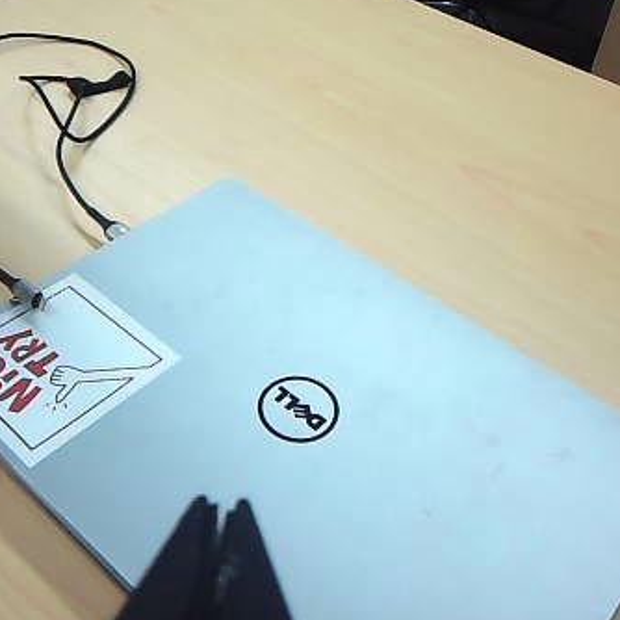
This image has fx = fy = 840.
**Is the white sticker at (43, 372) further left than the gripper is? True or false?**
true

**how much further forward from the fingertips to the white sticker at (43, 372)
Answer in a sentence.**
Only counting the approach direction, the white sticker at (43, 372) is forward of the fingertip plane by 251 mm.

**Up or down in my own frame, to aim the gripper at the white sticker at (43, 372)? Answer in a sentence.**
For pointing at the white sticker at (43, 372), the required vertical shift in the gripper frame is down.

